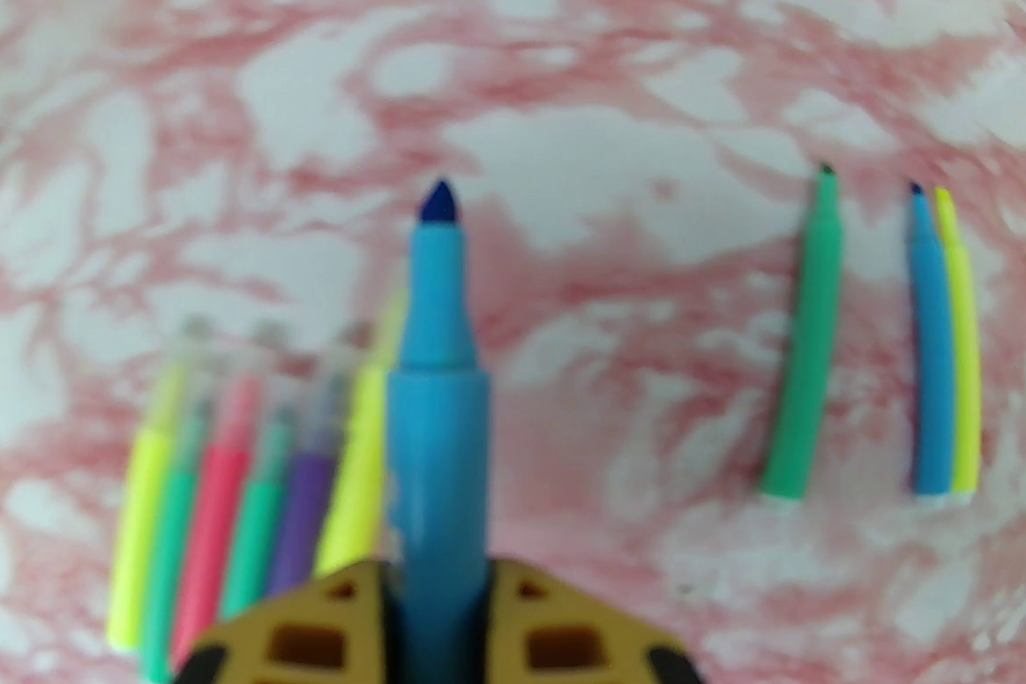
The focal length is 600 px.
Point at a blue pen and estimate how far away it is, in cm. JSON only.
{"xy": [436, 387], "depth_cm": 7.1}
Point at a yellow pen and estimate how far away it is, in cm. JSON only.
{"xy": [153, 443], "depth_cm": 18.5}
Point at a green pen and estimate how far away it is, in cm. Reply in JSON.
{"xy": [820, 280], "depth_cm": 16.2}
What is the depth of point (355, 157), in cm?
20.8
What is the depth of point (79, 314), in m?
0.22
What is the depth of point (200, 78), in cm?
23.0
